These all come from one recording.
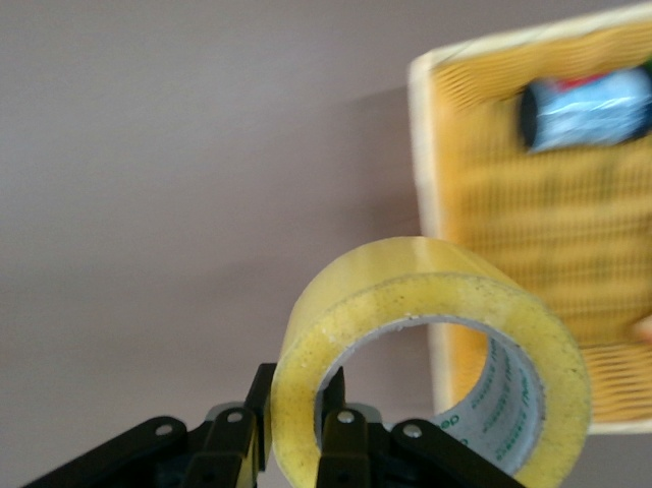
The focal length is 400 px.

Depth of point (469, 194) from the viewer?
approximately 12 inches
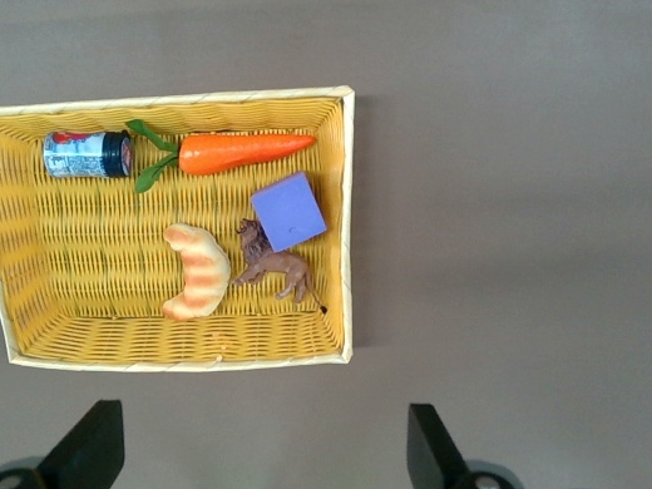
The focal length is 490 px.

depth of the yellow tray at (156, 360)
approximately 21 inches
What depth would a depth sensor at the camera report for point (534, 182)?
approximately 22 inches
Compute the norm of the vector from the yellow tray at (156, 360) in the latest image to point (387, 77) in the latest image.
approximately 16 inches
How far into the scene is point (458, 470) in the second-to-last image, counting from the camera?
approximately 4 inches
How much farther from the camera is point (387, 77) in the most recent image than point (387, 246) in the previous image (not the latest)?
14 inches
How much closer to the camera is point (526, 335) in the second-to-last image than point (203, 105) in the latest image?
13 inches
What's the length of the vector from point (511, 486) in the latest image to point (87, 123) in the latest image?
approximately 20 inches
